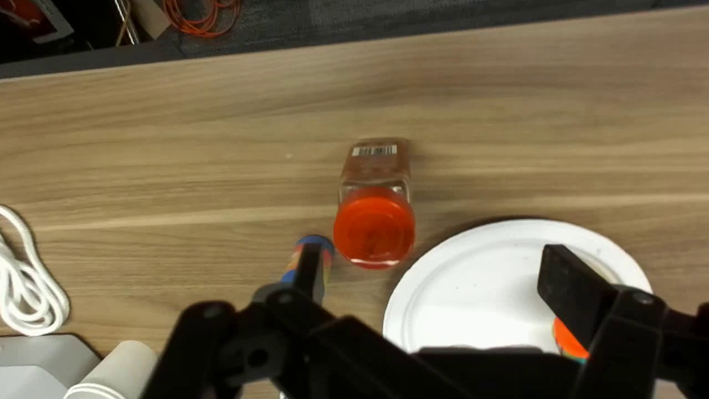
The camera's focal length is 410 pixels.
Pixel (656, 323) or the jar at (374, 226): which one is farther away from the camera?
a) the jar at (374, 226)
b) pixel (656, 323)
=> a
Pixel (53, 325) or pixel (491, 364): which one is farther away from the camera?
a) pixel (491, 364)
b) pixel (53, 325)
=> b
Pixel (363, 161) or pixel (424, 219): which one is farther away from the camera?
a) pixel (424, 219)
b) pixel (363, 161)
=> a
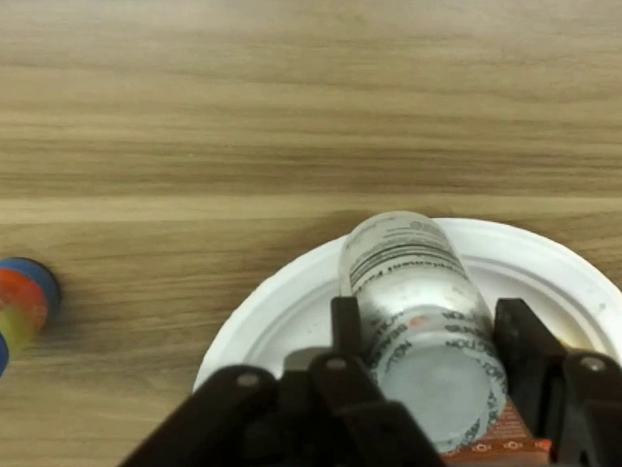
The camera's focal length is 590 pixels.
Pixel (549, 284) or the white bottle at (412, 283): which one is farther away from the camera?
a) the white bottle at (412, 283)
b) pixel (549, 284)
=> b
Pixel (540, 335) or pixel (118, 228): which one is farther away from the camera?
a) pixel (118, 228)
b) pixel (540, 335)
=> a
Pixel (124, 166) or pixel (105, 451): which one is farther away from the camera?
a) pixel (105, 451)
b) pixel (124, 166)
=> a
